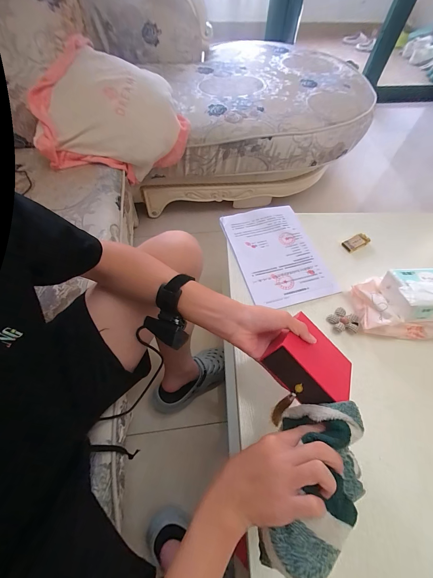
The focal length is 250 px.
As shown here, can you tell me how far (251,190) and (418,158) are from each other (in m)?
1.400

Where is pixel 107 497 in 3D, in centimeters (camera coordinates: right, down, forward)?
(-19.2, 36.6, 44.9)

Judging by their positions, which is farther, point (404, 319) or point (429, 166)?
point (429, 166)

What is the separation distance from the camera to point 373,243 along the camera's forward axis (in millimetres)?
684

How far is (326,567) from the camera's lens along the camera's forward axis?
236mm

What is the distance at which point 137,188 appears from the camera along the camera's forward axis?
1.095 m

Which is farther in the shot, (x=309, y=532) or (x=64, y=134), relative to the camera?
(x=64, y=134)

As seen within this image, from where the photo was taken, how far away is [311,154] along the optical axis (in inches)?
39.91

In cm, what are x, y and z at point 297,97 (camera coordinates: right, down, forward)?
(32.6, -76.9, 102.4)

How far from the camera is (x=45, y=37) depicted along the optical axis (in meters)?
0.745

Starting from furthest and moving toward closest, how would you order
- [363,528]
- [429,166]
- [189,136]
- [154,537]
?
[429,166]
[189,136]
[154,537]
[363,528]

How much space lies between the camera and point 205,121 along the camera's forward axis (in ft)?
3.044

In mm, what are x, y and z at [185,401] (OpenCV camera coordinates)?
(-94, 342, 773)

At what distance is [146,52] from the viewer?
1.121 metres

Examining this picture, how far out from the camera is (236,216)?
70.7cm

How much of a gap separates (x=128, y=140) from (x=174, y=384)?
29.50 inches

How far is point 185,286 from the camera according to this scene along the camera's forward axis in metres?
0.372

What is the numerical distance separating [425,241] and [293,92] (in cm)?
78.0

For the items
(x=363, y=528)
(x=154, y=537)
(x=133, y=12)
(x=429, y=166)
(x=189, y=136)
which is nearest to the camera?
(x=363, y=528)

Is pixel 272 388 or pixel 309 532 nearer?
pixel 309 532

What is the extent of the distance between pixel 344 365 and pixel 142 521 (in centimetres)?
71.5

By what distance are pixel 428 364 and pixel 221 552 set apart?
1.681 feet

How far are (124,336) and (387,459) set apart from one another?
0.499 meters
